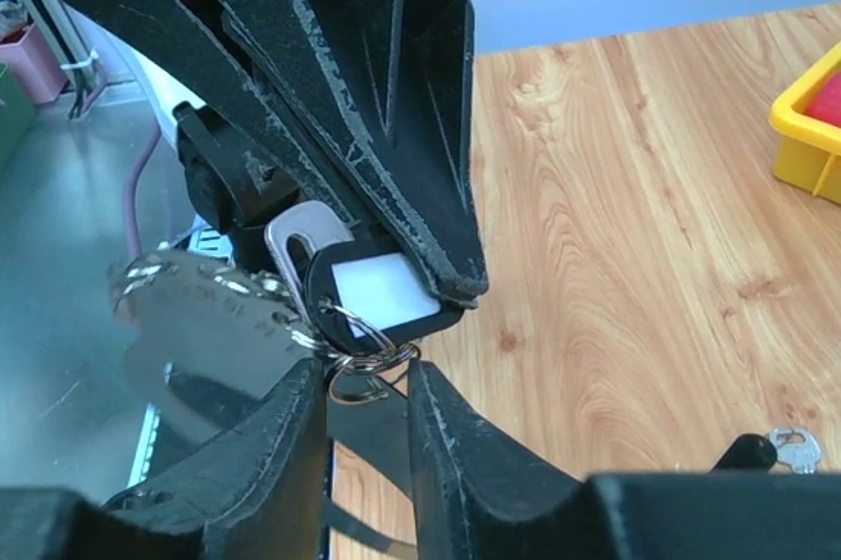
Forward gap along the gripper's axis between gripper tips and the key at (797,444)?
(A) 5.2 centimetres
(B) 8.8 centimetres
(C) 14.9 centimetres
B
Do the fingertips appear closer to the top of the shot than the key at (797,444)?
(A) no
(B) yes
B
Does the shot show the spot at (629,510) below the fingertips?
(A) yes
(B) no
A
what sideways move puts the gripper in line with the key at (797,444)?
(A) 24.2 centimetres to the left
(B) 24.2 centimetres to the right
B
